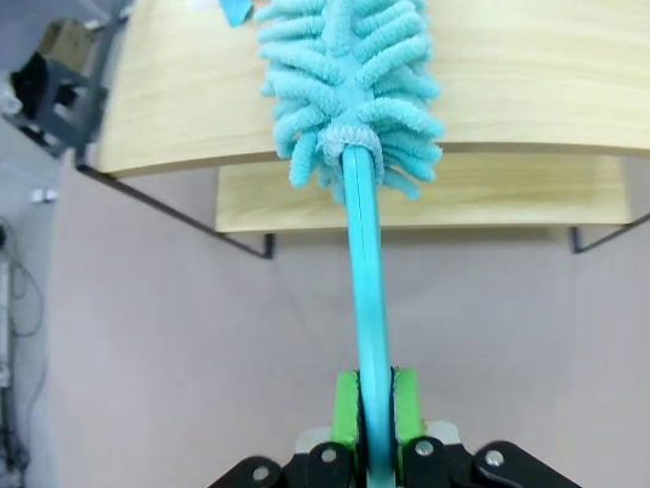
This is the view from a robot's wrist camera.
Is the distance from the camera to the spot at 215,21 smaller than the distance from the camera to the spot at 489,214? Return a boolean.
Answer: True
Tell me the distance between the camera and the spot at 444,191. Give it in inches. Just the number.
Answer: 15.0
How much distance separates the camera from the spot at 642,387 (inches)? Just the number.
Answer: 17.4
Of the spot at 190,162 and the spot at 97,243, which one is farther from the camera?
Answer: spot at 97,243
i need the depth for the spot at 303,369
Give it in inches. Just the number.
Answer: 21.1
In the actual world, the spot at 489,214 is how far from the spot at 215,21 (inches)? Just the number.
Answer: 10.6
